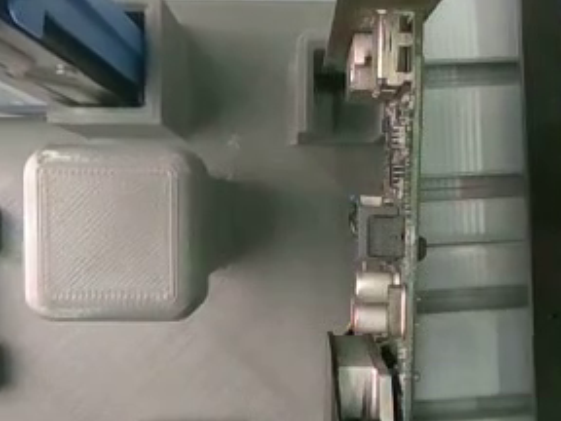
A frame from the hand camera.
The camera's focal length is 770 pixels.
The 3D distance between the gpu at pixel [378, 264] and pixel [460, 223] comes to 4.8 in.
The 3D distance between pixel [291, 287] and pixel [76, 301] comes to 5.8 in.
The 3D distance between pixel [269, 312] and pixel [37, 158] comes to 5.9 in.
The 3D distance between pixel [102, 324] and pixel [39, 108] comes to 3.1 in.
